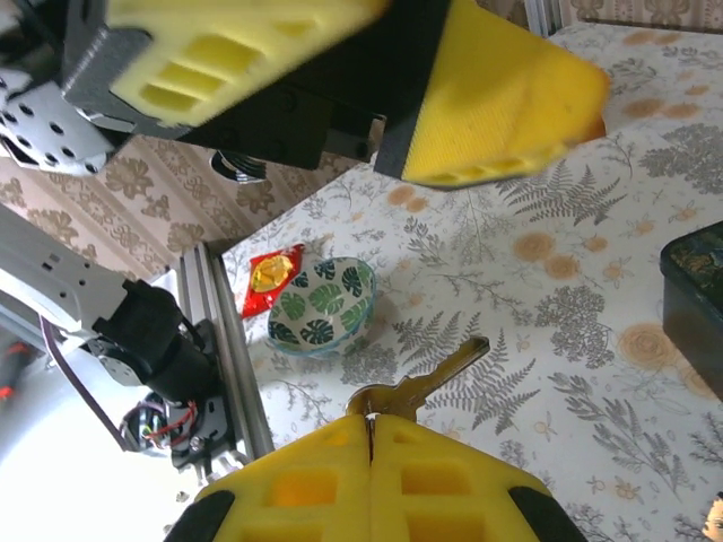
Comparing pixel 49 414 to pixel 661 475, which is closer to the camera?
pixel 661 475

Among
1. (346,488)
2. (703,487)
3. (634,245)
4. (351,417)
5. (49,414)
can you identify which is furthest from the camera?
(49,414)

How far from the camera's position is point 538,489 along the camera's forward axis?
0.062 metres

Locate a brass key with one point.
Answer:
(435,378)

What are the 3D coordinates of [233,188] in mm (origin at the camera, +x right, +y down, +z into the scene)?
(-222, -140, 744)

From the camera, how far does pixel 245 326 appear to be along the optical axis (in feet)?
1.837

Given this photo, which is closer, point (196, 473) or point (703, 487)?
point (703, 487)

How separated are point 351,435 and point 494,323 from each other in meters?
0.347

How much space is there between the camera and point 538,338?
0.376m

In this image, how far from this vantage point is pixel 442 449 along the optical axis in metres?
0.074

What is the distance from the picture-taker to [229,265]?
67.7 centimetres

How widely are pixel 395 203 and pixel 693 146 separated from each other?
1.091ft

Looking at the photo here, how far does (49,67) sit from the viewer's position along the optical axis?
0.640 ft

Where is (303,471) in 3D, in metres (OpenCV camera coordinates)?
(-0.010, 0.032, 0.070)

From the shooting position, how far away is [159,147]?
667 millimetres

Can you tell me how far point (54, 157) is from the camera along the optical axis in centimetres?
21.5

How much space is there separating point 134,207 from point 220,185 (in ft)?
0.450

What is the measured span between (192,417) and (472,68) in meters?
0.460
